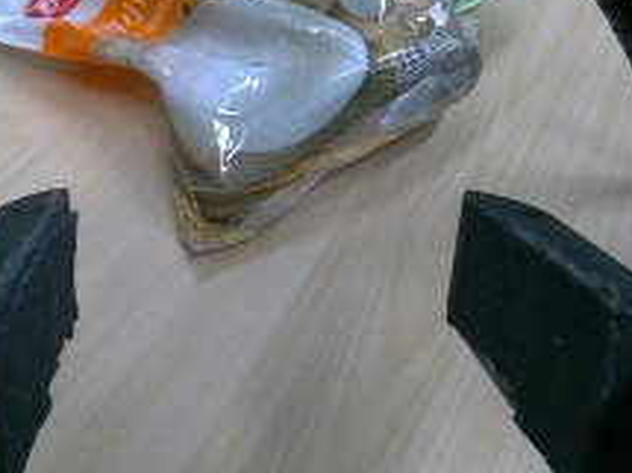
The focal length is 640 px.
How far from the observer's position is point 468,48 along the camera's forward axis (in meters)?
0.26

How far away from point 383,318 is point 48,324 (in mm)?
144

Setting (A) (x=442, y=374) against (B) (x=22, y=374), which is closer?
(B) (x=22, y=374)

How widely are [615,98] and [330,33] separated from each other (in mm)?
152

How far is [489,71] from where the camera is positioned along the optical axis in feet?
1.04

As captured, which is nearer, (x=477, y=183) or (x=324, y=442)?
(x=324, y=442)

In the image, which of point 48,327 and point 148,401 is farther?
point 148,401

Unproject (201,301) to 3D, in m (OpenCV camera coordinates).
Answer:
(-0.038, 0.021, 0.207)

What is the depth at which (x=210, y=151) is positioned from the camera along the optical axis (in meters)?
0.21

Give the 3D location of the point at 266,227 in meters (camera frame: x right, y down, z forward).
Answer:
(-0.019, -0.003, 0.229)

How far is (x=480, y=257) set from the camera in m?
0.10

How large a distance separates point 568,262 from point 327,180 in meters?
0.17

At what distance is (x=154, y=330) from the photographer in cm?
19.7

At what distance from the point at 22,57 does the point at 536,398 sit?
27.1cm

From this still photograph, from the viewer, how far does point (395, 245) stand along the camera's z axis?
0.773ft

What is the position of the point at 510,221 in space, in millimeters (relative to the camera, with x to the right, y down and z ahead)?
(27, -2, 97)

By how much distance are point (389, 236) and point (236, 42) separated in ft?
0.31

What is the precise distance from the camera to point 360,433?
0.615ft

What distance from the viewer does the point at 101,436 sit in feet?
0.57

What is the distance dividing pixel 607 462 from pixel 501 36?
0.963 feet

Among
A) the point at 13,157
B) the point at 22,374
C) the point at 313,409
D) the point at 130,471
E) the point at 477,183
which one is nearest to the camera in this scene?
the point at 22,374

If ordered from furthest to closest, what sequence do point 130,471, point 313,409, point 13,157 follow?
point 13,157, point 313,409, point 130,471

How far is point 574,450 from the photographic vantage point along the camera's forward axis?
8.5 cm
